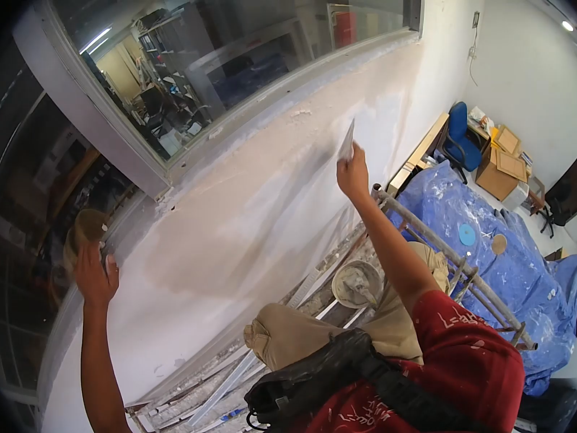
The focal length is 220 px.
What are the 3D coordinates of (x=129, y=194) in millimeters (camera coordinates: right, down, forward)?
(-278, -40, 316)

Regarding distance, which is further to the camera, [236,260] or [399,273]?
[236,260]

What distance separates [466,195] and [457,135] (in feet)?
4.83

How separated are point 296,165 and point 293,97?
19.8cm

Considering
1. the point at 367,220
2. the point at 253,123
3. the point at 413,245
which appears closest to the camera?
the point at 253,123

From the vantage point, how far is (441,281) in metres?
0.46

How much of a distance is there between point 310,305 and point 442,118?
2459mm

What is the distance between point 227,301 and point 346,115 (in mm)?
748

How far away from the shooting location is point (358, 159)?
0.48 metres

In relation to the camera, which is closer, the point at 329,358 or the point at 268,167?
the point at 329,358

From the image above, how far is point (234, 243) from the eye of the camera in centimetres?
58.2

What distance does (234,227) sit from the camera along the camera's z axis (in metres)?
0.54

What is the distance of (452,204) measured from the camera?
1.27m

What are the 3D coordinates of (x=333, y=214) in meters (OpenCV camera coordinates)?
(0.204, -0.010, 1.001)

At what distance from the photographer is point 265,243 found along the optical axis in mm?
705

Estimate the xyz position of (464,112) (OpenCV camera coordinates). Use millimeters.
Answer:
(2515, -1521, 2185)

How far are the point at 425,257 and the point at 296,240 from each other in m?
0.50

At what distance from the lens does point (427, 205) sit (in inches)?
47.92

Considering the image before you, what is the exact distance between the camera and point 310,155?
57.8cm

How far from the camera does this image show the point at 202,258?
0.53m

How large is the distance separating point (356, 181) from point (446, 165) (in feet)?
5.02

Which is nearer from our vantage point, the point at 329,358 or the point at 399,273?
the point at 329,358

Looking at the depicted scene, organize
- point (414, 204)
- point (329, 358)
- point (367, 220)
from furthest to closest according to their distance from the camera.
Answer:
point (414, 204)
point (367, 220)
point (329, 358)
